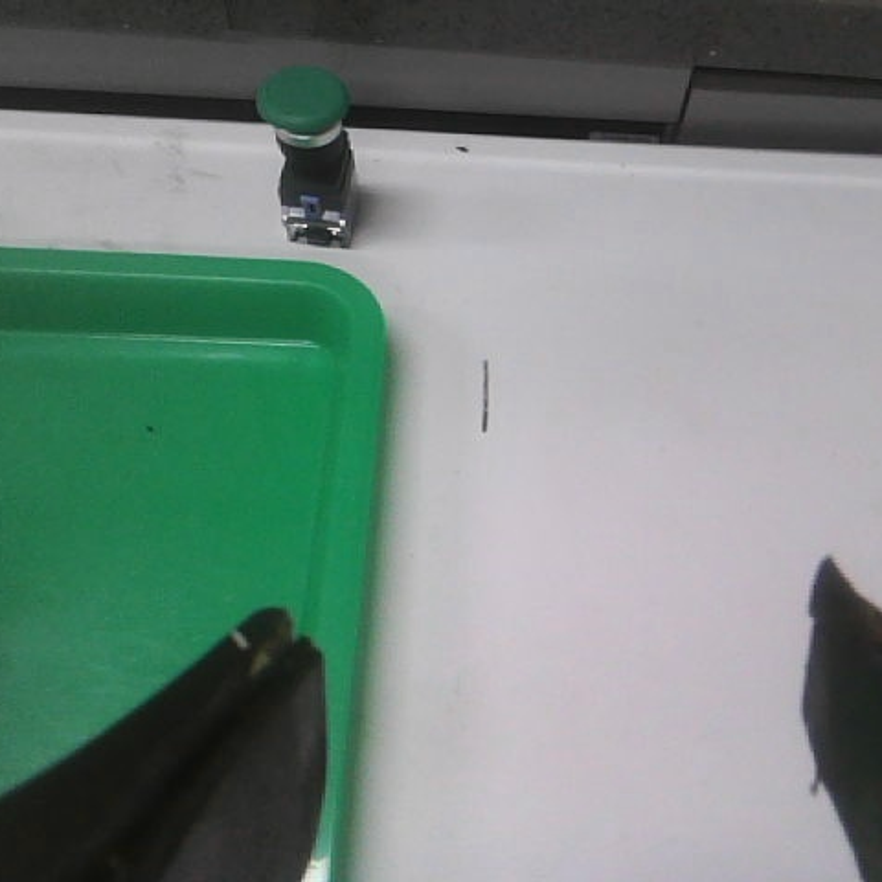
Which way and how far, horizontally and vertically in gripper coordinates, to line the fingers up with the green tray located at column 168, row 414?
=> Move 15.9cm left and 5.9cm down.
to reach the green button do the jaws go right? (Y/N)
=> N
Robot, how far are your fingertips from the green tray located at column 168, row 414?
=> 30.5cm away.
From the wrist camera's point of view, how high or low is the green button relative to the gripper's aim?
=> 6.3cm up relative to the gripper axis.
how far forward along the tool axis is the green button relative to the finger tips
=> Around 30.2cm forward.
